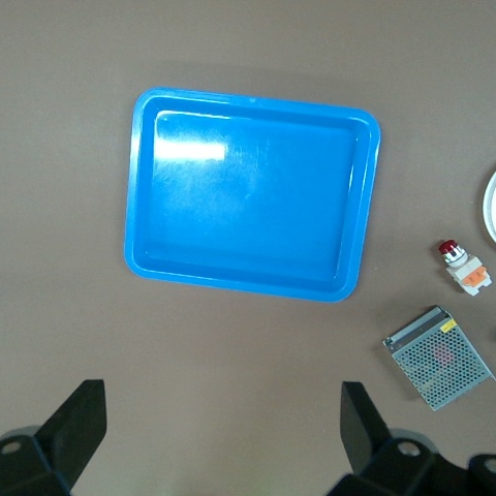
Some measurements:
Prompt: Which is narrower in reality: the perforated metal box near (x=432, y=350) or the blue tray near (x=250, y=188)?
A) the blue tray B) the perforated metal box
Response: B

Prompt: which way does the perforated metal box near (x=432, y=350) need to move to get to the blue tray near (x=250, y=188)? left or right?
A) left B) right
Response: A

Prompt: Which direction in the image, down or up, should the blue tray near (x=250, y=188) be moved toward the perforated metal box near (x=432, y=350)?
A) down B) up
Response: A

